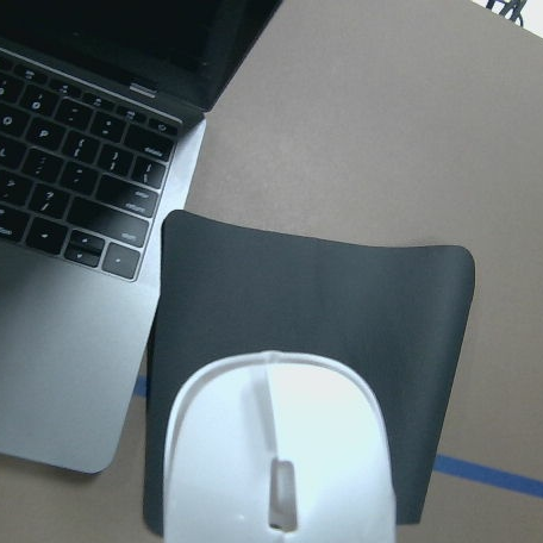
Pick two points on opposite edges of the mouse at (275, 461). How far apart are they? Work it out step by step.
Physical span: about 5.9 cm
Endpoints: (164, 461), (389, 461)
Apparent span = 389 - 164 = 225 px
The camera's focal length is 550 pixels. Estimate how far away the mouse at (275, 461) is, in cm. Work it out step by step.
Depth = focal length * physical span / apparent span = 550 * 5.9 / 225 = 14.4 cm
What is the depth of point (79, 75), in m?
0.312
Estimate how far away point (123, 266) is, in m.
0.284
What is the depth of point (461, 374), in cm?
34.8
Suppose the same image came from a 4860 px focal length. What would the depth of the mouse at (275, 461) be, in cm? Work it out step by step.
Depth = focal length * physical span / apparent span = 4860 * 5.9 / 225 = 127.4 cm
